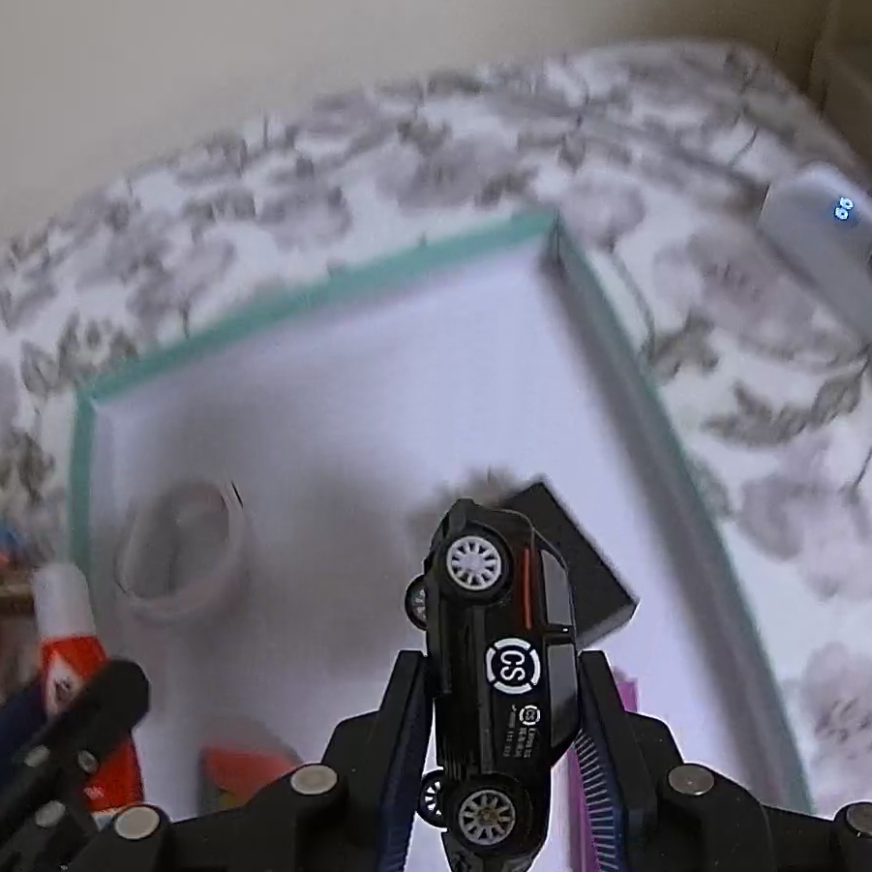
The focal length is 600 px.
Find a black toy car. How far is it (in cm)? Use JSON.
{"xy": [491, 605], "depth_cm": 10.7}
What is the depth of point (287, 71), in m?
0.315
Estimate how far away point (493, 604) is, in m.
0.107
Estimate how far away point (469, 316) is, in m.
0.245
